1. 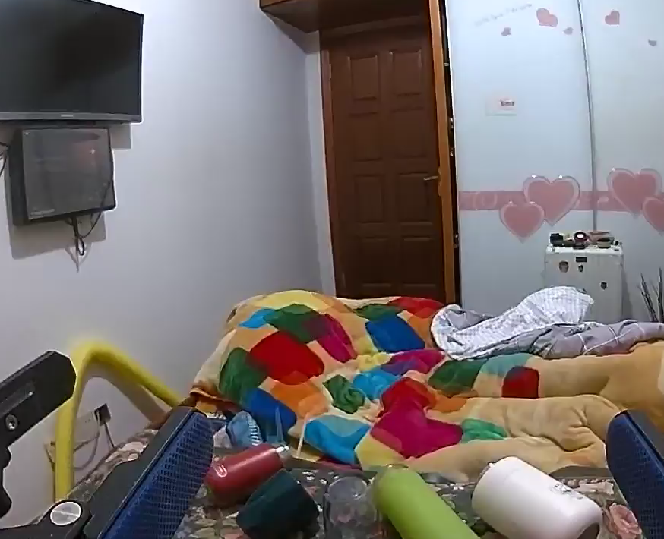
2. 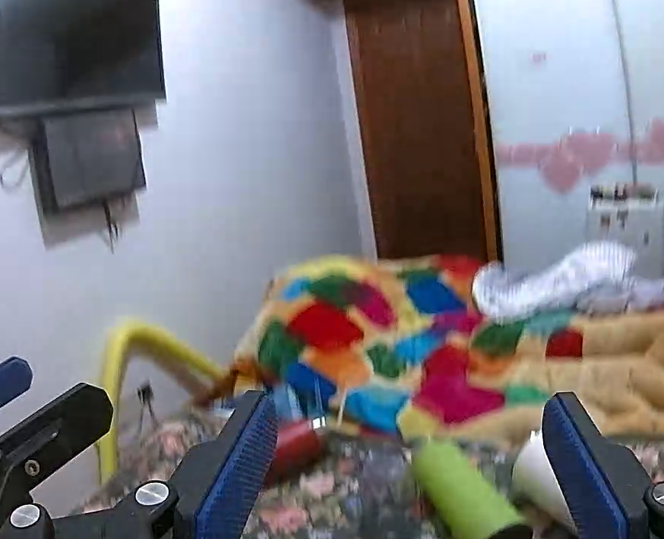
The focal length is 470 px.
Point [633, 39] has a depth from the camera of 1.681 meters.
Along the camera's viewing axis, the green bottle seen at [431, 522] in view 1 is 0.427 meters out.
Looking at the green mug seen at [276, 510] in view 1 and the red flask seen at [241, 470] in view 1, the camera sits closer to the green mug.
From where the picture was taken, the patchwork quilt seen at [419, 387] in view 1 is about 0.947 meters away.
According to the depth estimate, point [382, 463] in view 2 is 0.467 meters from the camera.
